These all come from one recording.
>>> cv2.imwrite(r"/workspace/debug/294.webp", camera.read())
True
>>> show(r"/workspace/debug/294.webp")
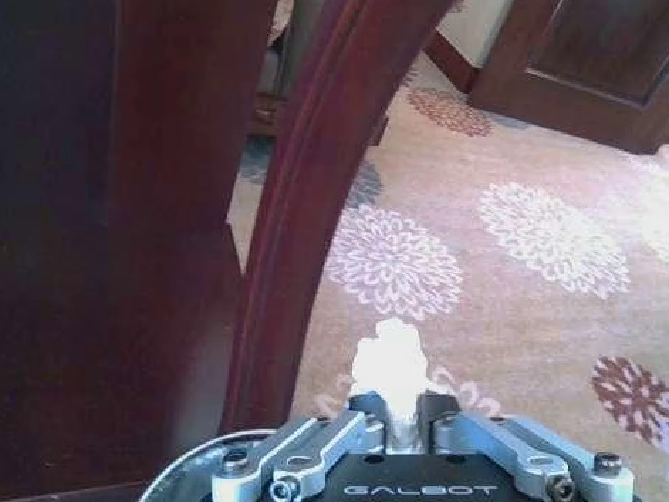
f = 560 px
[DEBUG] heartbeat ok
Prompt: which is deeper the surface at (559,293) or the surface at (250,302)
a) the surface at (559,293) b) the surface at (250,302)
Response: a) the surface at (559,293)

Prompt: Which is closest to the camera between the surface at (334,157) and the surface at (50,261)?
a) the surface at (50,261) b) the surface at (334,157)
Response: b) the surface at (334,157)

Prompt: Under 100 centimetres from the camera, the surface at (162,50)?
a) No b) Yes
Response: b) Yes

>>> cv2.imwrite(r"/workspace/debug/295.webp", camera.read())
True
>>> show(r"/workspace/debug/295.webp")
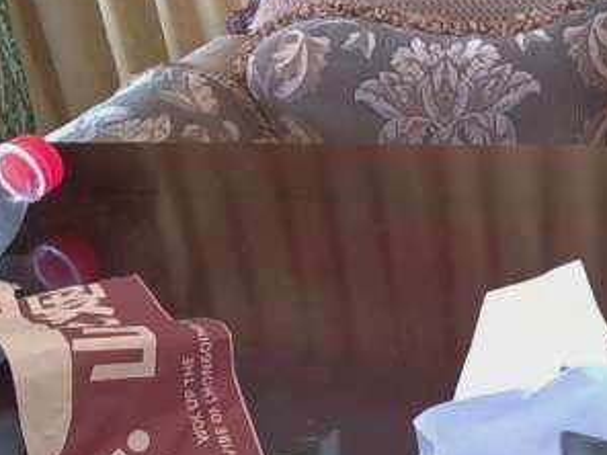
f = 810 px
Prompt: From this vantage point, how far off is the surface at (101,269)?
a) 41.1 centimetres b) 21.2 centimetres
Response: a) 41.1 centimetres

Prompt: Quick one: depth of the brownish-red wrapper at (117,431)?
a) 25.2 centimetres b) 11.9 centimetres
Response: a) 25.2 centimetres

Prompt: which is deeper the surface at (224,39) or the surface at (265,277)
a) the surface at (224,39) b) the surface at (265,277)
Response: a) the surface at (224,39)

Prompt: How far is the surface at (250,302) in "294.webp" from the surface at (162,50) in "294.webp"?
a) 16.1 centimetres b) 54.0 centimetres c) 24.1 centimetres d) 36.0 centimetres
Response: d) 36.0 centimetres

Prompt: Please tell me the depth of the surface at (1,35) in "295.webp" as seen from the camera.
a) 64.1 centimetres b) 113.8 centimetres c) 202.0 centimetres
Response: c) 202.0 centimetres

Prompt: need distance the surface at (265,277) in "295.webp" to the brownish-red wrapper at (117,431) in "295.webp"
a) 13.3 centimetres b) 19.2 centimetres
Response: a) 13.3 centimetres

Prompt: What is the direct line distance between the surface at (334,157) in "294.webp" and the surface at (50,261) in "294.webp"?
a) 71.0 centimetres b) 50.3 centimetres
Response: b) 50.3 centimetres

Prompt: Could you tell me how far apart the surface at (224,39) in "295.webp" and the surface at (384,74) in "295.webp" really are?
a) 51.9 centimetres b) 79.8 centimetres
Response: a) 51.9 centimetres

